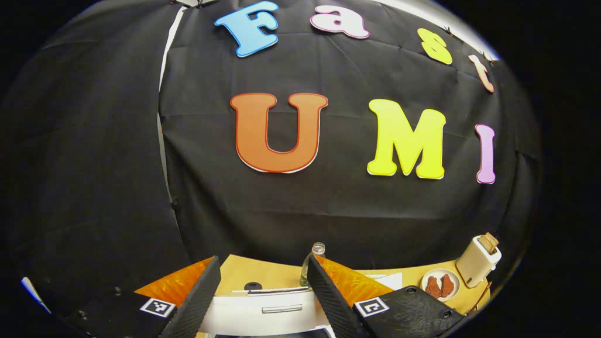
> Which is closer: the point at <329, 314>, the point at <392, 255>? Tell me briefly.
the point at <329, 314>
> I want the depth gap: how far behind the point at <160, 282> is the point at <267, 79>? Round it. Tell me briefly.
Roughly 49 cm farther from the camera.
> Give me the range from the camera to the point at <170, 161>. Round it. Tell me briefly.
57 cm or so.
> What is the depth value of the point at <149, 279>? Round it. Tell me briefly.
It's 42 cm away.
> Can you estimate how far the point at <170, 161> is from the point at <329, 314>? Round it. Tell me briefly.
That's roughly 71 cm.
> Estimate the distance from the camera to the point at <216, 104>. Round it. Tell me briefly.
57 cm, roughly.
